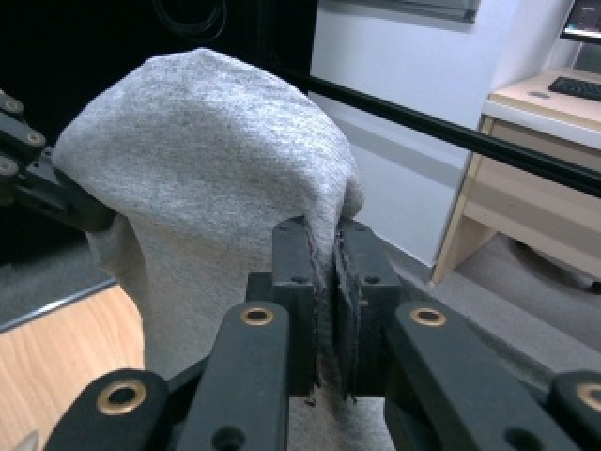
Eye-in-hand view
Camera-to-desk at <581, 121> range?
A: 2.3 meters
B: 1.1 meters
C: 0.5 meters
B

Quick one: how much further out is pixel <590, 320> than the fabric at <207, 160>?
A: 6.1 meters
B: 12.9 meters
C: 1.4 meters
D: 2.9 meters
C

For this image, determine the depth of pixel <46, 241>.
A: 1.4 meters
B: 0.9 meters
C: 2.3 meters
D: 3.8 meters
A

